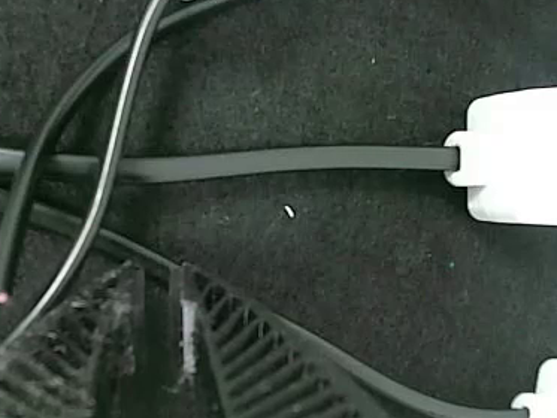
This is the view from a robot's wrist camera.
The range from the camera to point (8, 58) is 119 millimetres.
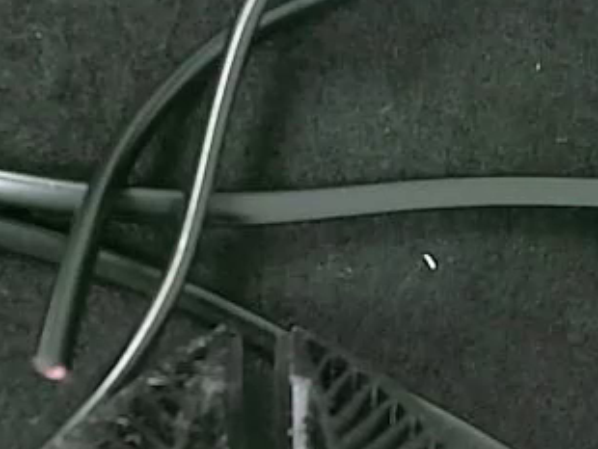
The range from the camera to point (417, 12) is 148 millimetres.
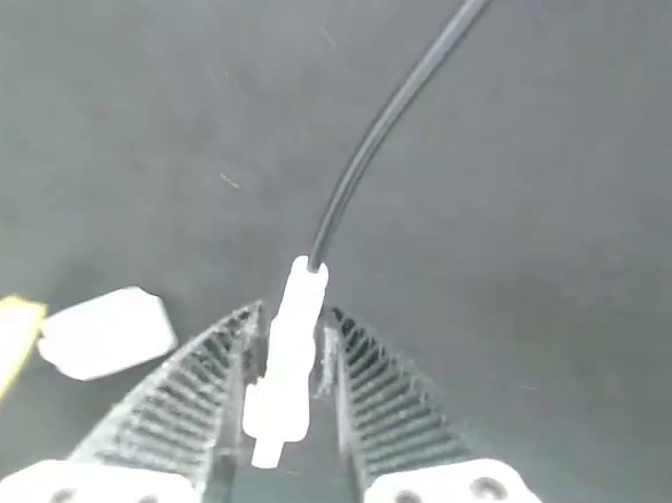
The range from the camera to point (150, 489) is 71 millimetres.
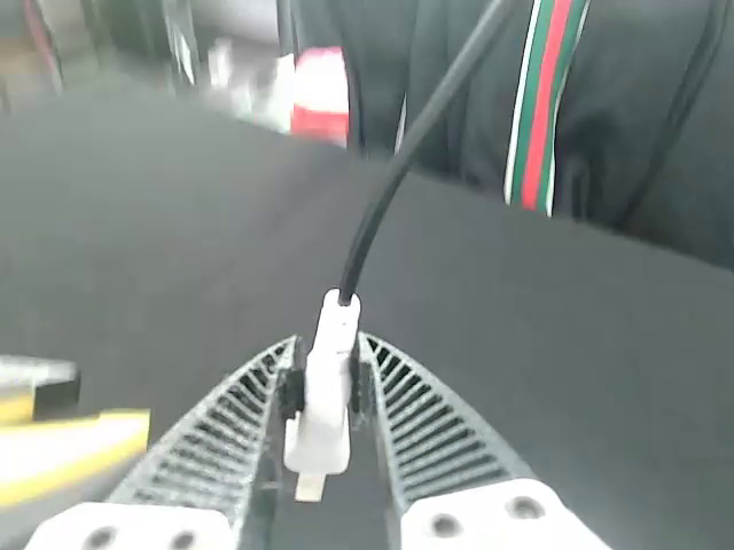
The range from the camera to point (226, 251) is 395 millimetres.
